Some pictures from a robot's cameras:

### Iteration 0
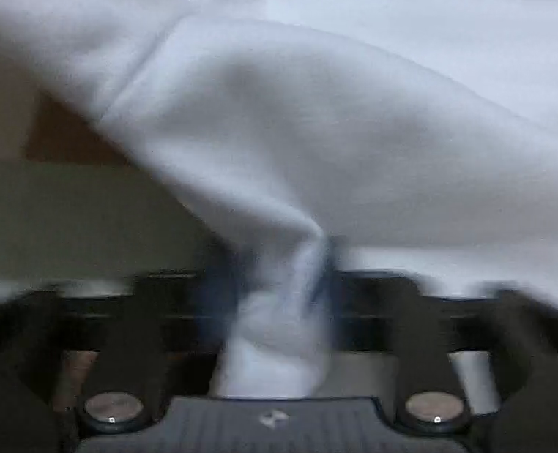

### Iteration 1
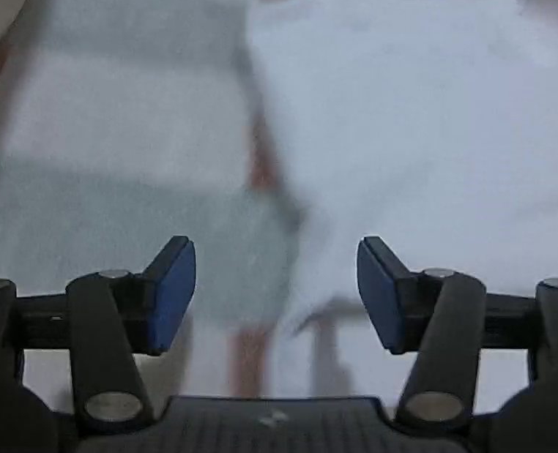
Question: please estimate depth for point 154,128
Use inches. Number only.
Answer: 10.0

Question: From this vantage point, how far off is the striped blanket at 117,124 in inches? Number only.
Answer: 9.9

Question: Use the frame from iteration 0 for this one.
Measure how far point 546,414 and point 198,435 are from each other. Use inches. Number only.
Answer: 1.7

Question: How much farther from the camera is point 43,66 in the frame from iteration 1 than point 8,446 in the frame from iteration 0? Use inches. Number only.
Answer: 8.0

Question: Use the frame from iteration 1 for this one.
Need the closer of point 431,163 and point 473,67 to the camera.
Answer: point 431,163

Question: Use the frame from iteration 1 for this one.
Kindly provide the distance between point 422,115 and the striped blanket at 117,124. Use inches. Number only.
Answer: 6.0

